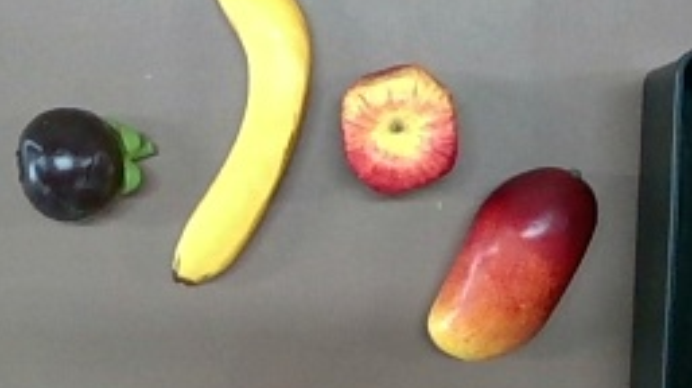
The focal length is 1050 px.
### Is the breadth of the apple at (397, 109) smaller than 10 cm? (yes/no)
yes

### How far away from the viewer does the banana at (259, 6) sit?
58 cm

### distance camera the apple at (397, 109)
55 cm

